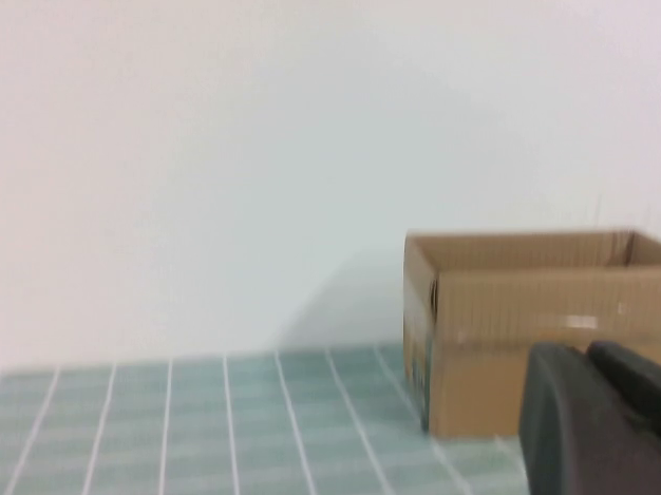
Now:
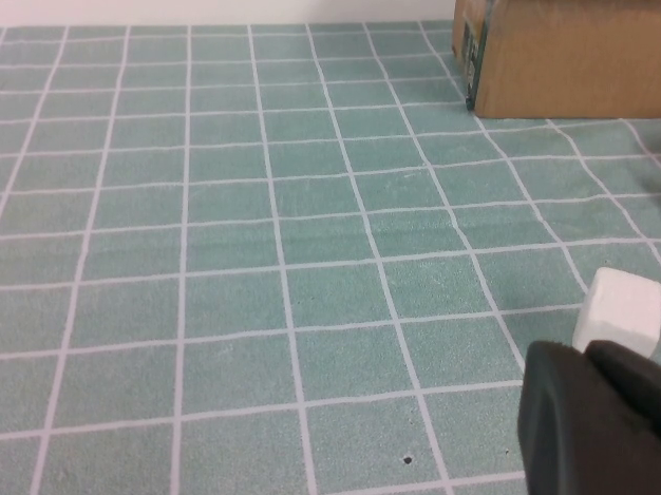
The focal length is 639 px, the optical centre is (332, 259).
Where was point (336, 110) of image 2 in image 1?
[302, 438]
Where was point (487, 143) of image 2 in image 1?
[443, 470]
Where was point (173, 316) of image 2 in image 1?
out of view
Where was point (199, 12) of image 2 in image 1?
[180, 347]
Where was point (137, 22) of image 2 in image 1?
[123, 358]
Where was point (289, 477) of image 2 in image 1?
out of view
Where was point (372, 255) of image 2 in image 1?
out of view
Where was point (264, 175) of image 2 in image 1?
out of view
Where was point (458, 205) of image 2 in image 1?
out of view
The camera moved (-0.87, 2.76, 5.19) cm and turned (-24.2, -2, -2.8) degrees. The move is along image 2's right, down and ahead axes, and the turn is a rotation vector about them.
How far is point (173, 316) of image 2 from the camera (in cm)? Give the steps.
Match in image 1: out of view, so can't triangulate
Depth by eye: about 29.6 cm
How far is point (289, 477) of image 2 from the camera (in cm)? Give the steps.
Match in image 1: out of view, so can't triangulate
Depth by eye: about 23.7 cm
